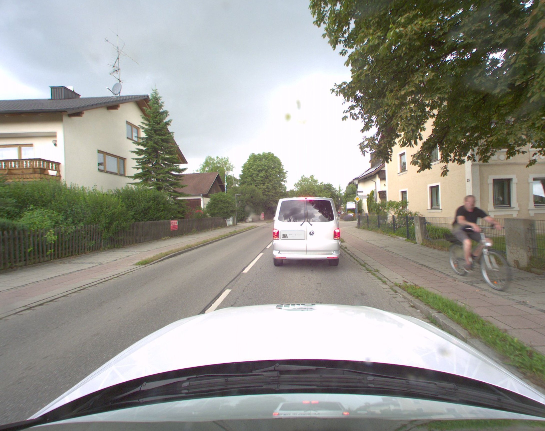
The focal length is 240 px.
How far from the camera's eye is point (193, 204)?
4077 cm

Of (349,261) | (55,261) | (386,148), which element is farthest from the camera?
(55,261)

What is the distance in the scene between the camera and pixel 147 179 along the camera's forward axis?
58.3 feet

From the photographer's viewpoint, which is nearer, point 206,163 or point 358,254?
point 358,254

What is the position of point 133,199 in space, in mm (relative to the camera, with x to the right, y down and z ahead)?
(-7815, -931, 14602)

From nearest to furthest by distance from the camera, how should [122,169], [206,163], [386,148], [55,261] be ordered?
1. [386,148]
2. [55,261]
3. [122,169]
4. [206,163]

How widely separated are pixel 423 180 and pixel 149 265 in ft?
51.0

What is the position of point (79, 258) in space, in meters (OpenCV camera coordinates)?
(-6.53, 1.43, 8.92)

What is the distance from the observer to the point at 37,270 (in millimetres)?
7337

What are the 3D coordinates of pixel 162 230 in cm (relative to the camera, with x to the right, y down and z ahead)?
(-615, 84, 1438)

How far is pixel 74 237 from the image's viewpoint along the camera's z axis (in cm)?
909

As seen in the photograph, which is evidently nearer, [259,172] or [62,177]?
[62,177]

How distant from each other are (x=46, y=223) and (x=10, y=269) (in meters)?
1.66

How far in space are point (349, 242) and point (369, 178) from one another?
31.6m

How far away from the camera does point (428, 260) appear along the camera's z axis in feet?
21.4

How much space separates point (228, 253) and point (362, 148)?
6136 mm

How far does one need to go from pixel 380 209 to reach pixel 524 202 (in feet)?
24.3

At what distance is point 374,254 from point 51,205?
12.6 m

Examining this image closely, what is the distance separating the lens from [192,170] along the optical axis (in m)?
51.3

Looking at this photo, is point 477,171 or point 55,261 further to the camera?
point 477,171

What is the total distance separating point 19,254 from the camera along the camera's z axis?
24.2 feet

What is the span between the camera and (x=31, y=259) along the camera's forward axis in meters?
7.78

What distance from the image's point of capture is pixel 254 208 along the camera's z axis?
4149 cm
